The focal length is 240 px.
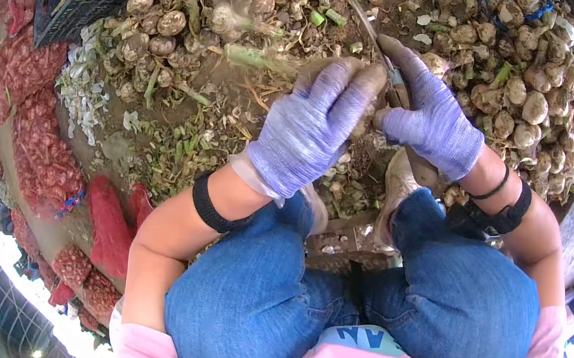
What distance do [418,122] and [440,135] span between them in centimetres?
2.2

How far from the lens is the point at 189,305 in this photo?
0.154m

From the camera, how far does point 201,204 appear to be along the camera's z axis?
0.233m

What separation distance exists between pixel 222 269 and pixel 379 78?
8.14 inches

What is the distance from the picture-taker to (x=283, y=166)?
21.2cm

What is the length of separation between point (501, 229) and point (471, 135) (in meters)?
0.113

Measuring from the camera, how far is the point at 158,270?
21.6 cm

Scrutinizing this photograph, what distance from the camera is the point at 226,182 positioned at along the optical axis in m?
0.237

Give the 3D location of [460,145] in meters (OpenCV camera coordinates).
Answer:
(0.142, -0.026, 0.156)

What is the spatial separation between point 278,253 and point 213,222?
0.245 feet

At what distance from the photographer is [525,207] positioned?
0.144 meters

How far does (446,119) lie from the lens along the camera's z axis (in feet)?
0.518

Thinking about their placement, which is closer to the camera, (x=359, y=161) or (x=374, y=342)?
(x=374, y=342)

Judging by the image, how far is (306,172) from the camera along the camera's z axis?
21.4cm

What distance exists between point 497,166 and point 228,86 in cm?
50.1

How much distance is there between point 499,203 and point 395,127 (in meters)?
0.134

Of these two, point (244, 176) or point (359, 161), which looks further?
point (359, 161)

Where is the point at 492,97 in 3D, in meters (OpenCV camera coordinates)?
(0.367, -0.143, 0.289)

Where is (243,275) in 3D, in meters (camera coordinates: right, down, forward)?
(-0.038, 0.082, 0.188)

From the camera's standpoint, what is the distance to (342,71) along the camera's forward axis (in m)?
0.168

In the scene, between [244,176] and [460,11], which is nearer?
[244,176]
